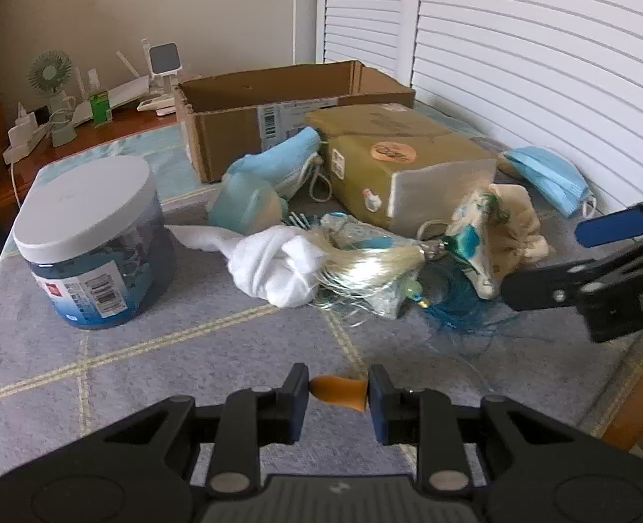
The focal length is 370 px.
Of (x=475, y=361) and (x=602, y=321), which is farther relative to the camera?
(x=475, y=361)

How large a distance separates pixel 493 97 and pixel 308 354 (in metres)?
0.426

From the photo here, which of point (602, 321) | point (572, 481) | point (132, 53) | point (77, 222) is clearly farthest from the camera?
point (132, 53)

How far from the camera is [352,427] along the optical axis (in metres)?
0.157

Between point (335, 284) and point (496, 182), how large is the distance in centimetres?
21.6

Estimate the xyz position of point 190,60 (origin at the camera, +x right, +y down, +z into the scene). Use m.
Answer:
(-0.355, -0.542, 0.851)

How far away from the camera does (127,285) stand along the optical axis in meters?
0.196

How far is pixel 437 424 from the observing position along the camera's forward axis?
0.078 m

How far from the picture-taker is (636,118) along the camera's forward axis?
247 millimetres

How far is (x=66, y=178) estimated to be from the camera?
0.206 m

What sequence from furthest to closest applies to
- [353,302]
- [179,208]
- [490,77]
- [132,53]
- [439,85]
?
[132,53]
[439,85]
[490,77]
[179,208]
[353,302]

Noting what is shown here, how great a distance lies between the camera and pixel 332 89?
44.2cm

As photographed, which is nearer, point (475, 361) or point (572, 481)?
point (572, 481)

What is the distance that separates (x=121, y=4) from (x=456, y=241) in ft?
3.254

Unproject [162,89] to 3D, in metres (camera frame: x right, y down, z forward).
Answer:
(-0.361, -0.392, 0.724)

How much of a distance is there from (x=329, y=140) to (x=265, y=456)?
22.0cm

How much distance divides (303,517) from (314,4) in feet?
3.625

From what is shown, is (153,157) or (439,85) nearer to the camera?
(153,157)

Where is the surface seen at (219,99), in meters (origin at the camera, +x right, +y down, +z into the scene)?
(-0.120, -0.188, 0.393)

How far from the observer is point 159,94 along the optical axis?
735 millimetres

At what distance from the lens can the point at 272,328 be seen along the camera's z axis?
0.663 feet

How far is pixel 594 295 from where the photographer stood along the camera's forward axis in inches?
4.01

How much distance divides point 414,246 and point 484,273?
4.4 centimetres
